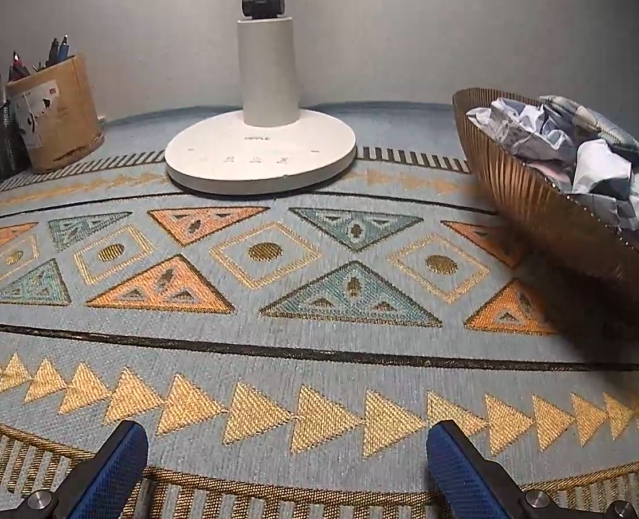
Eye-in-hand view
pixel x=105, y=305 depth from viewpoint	164 mm
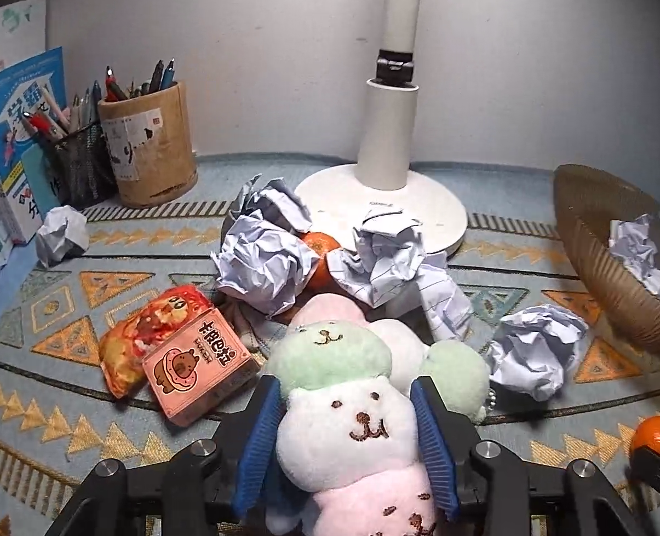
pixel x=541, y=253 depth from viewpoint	278 mm
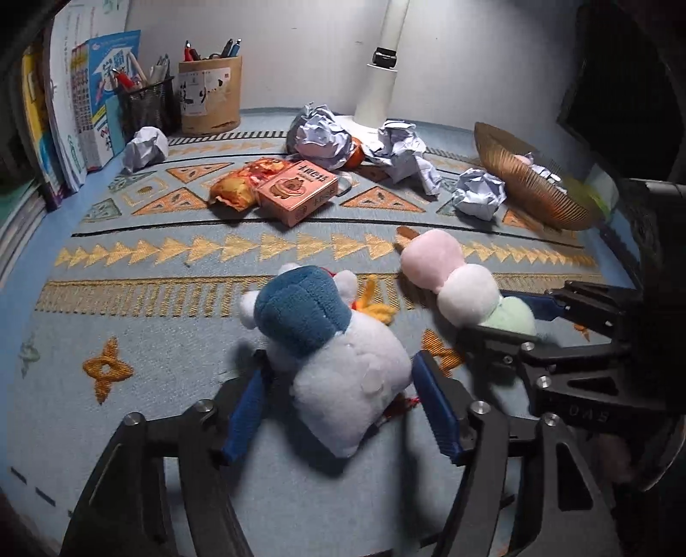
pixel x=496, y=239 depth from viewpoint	240 mm
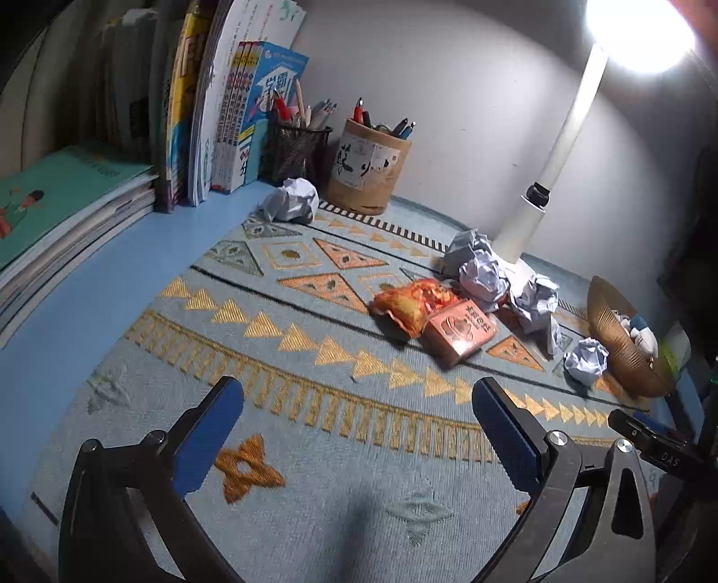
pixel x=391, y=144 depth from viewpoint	310 mm
